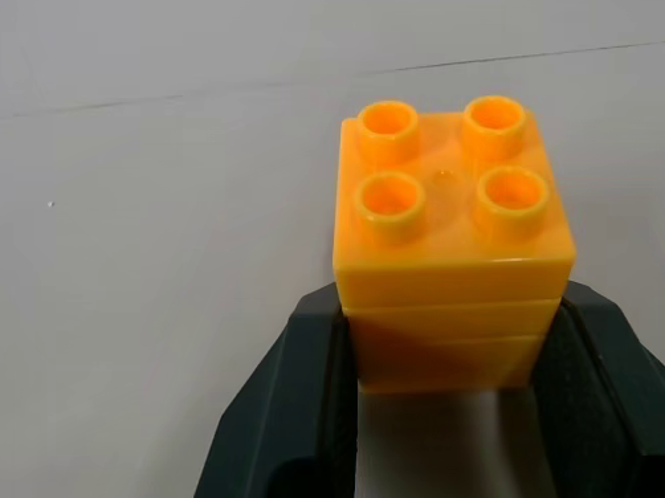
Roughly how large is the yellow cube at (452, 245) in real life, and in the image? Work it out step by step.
True span ≈ 4.6 cm
Opposite edges: (447, 113), (459, 390)
Span in pixels = √((459 - 447)² + (390 - 113)²) = 277 px
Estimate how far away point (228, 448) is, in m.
0.060
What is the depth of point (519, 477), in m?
0.082
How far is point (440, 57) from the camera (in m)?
0.157
